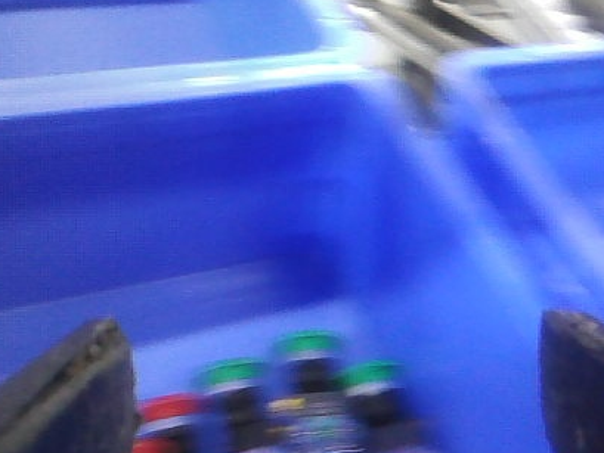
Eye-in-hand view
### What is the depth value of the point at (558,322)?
Estimated at 10.1cm.

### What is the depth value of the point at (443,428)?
Estimated at 41.3cm.

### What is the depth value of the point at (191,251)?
Estimated at 47.2cm.

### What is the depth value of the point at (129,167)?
Estimated at 39.7cm.

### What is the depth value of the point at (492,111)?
Estimated at 40.9cm.

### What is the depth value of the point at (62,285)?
Estimated at 45.5cm.

